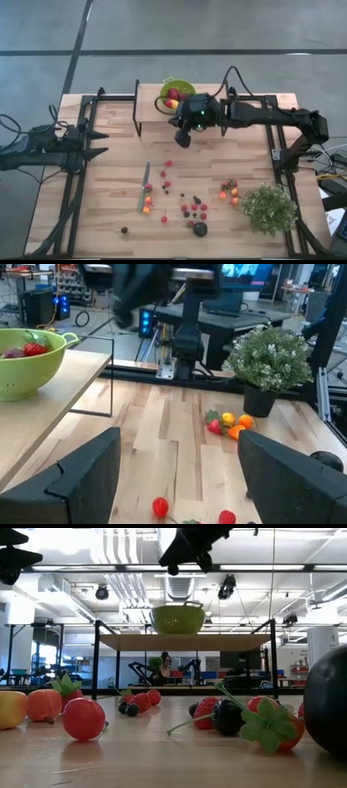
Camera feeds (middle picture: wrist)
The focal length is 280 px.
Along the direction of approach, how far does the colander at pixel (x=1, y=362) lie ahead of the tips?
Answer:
Approx. 199 mm
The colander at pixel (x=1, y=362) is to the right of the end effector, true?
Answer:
No
